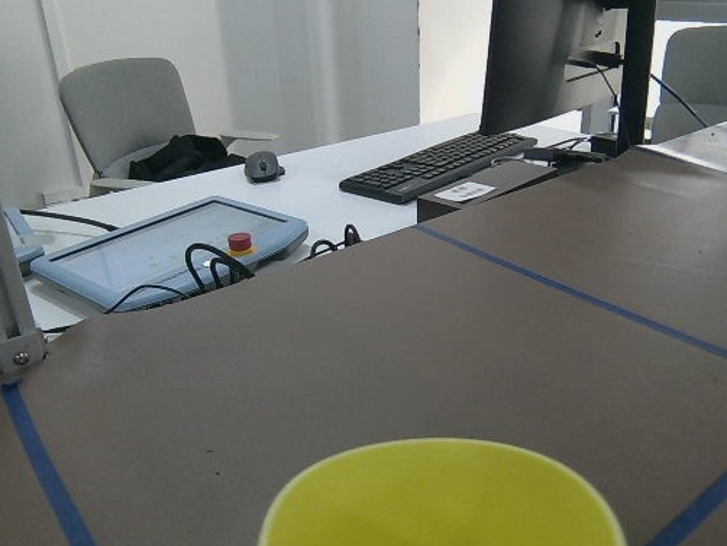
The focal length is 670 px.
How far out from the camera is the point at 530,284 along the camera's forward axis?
1.880 feet

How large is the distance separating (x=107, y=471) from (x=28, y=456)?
0.05 m

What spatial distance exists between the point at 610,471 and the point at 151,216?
87.1 centimetres

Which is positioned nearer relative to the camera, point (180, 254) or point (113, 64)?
point (180, 254)

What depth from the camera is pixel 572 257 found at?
618 millimetres

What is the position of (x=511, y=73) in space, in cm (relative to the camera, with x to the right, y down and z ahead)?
(19.7, -26.5, 88.4)

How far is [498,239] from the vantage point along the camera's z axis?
664 millimetres

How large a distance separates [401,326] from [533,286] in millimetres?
130

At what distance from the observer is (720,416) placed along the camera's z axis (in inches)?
15.78

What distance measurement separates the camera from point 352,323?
1.726 ft

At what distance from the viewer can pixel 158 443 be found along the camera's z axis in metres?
0.41

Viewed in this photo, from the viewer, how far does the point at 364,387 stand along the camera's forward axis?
0.45 metres

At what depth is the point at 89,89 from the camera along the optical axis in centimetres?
175.5

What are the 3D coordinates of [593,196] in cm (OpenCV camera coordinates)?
(26.4, -8.8, 76.4)

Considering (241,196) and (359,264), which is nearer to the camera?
(359,264)

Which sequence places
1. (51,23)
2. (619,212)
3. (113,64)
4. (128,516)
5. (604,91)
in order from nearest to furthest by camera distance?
(128,516) → (619,212) → (604,91) → (113,64) → (51,23)

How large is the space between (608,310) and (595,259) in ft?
0.32

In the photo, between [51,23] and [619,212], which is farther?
[51,23]

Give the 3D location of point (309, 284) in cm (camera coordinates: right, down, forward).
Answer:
(-4.8, 1.0, 59.4)

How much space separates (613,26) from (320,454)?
909mm

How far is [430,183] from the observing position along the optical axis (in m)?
1.09

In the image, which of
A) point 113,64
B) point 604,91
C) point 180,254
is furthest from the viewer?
point 113,64

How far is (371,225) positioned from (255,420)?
59.3cm
